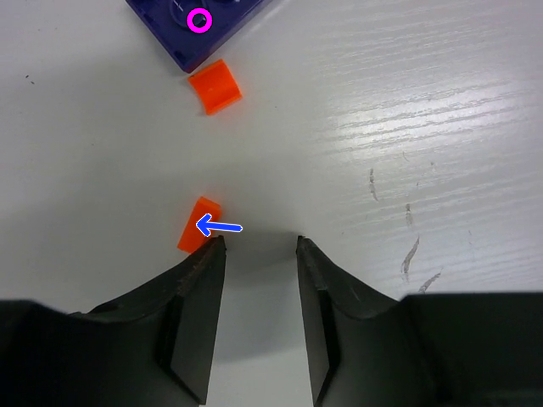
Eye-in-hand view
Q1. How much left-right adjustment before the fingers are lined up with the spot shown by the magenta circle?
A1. left 2.0cm

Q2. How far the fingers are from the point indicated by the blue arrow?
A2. approximately 2.8cm

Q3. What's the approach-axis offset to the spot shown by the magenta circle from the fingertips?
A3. approximately 4.6cm

